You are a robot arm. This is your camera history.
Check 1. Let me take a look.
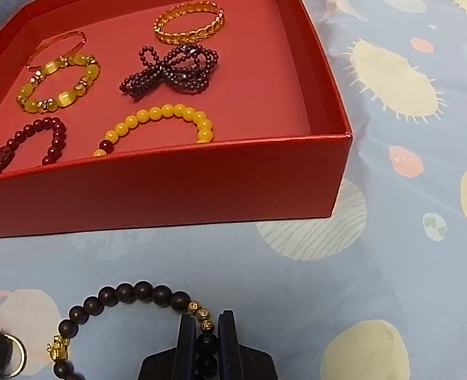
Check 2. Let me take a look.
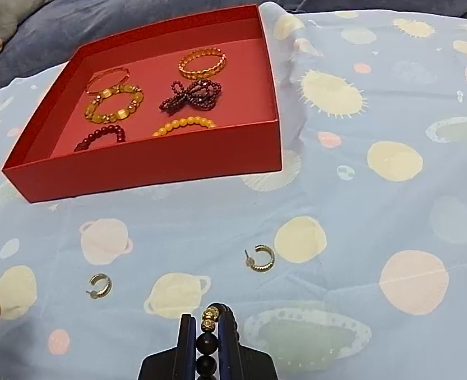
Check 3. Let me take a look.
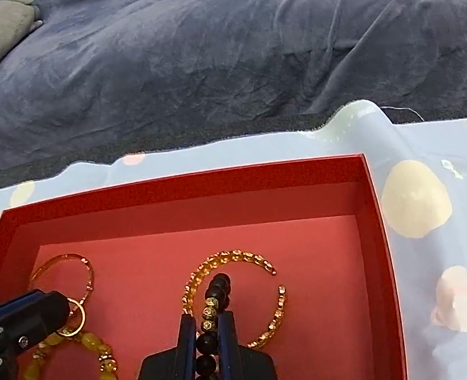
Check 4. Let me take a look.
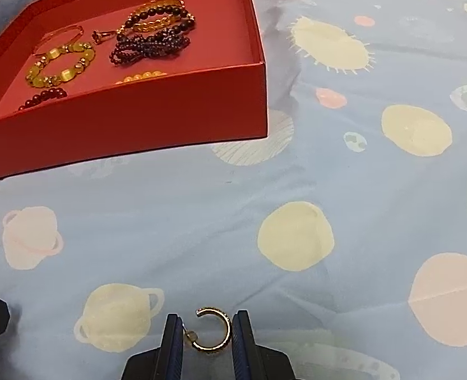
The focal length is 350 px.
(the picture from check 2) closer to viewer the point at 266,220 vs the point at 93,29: point at 266,220
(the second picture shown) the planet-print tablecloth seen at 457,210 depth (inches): 8.6
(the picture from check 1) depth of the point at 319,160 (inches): 4.5
